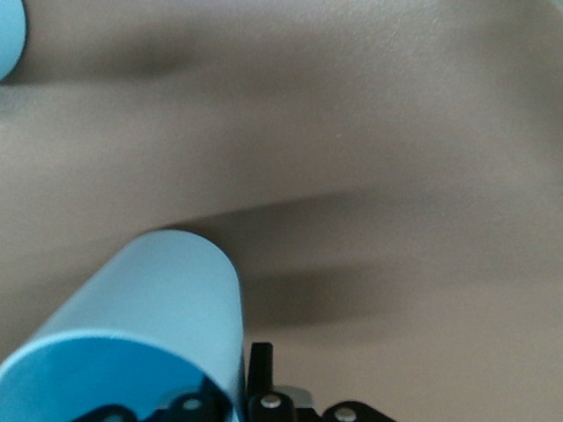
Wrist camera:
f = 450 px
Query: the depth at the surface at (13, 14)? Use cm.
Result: The z-distance from the camera to the surface at (13, 14) is 16.1 centimetres.
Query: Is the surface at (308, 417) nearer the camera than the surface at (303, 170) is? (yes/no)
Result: Yes.
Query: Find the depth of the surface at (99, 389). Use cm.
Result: From where the picture was taken, the surface at (99, 389) is about 17.3 centimetres away.
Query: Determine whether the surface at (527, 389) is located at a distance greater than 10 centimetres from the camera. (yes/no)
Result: Yes.
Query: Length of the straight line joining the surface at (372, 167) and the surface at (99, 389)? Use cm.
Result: The surface at (372, 167) and the surface at (99, 389) sit about 13.9 centimetres from each other.
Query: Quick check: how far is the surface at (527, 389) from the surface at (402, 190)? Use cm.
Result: A string stretched from the surface at (527, 389) to the surface at (402, 190) would measure 12.0 centimetres.
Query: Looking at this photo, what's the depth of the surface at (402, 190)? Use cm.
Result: The z-distance from the camera to the surface at (402, 190) is 18.5 centimetres.
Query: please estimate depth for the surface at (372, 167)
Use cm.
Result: The depth of the surface at (372, 167) is 18.3 centimetres.
